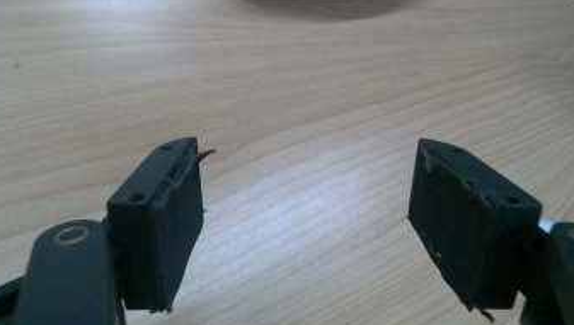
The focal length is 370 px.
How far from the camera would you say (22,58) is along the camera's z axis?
0.615 feet

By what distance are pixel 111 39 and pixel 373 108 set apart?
6.45 inches

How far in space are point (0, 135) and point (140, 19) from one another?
0.11m

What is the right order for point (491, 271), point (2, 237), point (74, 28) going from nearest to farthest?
point (491, 271), point (2, 237), point (74, 28)

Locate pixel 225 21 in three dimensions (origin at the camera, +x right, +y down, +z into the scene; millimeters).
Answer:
(-41, -95, 251)

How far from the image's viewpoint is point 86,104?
182 mm

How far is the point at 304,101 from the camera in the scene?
22.7 centimetres

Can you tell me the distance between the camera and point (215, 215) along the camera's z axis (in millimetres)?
168

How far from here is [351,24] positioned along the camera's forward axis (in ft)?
0.96

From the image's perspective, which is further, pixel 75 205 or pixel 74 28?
pixel 74 28

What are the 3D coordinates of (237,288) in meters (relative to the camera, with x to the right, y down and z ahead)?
(-0.020, 0.052, 0.152)

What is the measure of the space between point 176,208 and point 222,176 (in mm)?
97

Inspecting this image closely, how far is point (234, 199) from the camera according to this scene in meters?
0.17

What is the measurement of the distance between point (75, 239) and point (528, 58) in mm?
403

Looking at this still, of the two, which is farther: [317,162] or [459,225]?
[317,162]

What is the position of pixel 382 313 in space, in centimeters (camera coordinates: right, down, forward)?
(4.2, 6.8, 16.3)

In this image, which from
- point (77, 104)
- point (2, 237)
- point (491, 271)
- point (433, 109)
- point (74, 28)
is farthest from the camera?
point (433, 109)

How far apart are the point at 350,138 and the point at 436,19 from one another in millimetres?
195

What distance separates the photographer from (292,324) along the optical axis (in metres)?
0.15

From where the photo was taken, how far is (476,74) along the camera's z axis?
0.30 metres

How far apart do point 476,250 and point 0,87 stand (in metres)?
0.21

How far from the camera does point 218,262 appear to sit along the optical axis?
0.16 metres

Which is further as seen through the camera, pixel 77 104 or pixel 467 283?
pixel 77 104
